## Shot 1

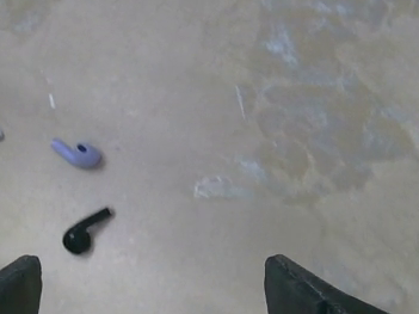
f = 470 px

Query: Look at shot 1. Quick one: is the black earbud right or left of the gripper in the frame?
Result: left
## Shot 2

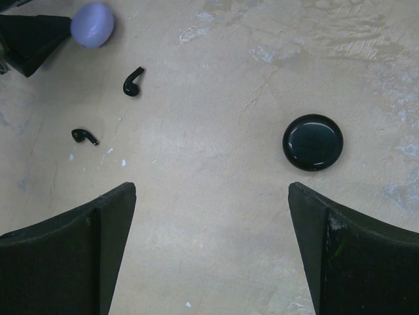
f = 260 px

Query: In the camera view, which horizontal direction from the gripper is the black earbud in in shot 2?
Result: left
